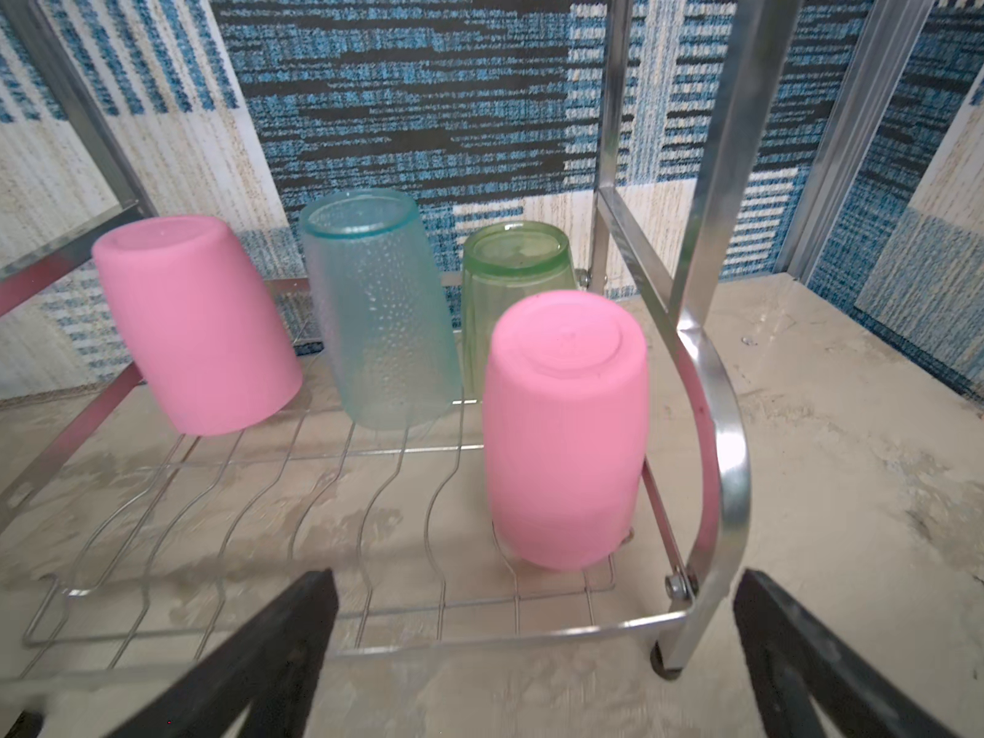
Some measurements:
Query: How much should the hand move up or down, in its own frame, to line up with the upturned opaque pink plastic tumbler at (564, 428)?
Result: Up: 5 mm
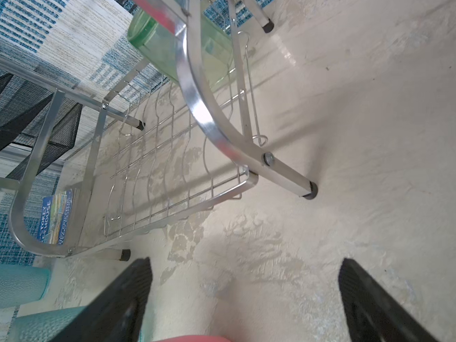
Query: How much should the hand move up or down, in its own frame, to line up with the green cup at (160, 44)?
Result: Up: 65 mm
